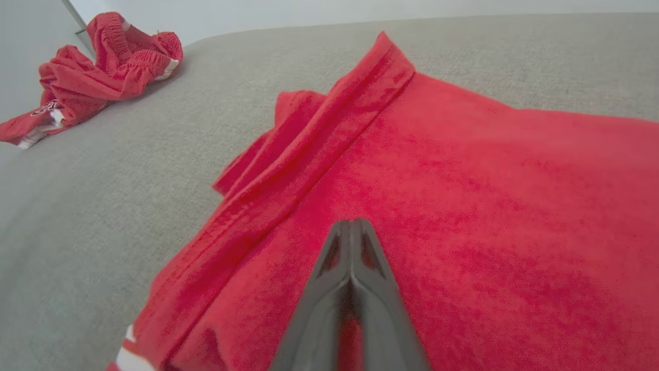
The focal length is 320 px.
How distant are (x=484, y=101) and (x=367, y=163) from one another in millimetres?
76

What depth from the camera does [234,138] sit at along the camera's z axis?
0.774 ft

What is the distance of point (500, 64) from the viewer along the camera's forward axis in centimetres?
19.9

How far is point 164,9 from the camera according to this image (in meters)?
0.859

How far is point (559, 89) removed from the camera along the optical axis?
16.1 cm

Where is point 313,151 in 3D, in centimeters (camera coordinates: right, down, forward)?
(-0.7, -1.6, 15.3)

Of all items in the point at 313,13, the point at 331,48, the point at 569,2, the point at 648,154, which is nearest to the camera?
the point at 648,154

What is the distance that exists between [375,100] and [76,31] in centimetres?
110.3

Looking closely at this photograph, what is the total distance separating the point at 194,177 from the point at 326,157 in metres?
0.106

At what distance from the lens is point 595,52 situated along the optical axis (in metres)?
0.175

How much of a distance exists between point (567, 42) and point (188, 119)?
0.285 meters

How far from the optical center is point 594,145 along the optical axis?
0.125 metres

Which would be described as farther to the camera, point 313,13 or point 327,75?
point 313,13

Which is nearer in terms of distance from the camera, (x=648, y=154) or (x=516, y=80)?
(x=648, y=154)

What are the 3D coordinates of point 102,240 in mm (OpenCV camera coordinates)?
(-138, 34, 206)

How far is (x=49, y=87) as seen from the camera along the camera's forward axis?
1.247ft

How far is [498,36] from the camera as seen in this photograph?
227mm

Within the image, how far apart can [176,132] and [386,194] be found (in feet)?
0.690

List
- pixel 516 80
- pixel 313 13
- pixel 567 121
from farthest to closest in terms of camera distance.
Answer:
pixel 313 13 → pixel 516 80 → pixel 567 121

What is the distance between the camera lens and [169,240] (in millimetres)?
181

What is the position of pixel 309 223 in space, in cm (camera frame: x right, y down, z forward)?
(-0.8, 1.6, 13.3)

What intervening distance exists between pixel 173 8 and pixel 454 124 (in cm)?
89.4

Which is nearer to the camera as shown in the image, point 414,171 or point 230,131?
point 414,171
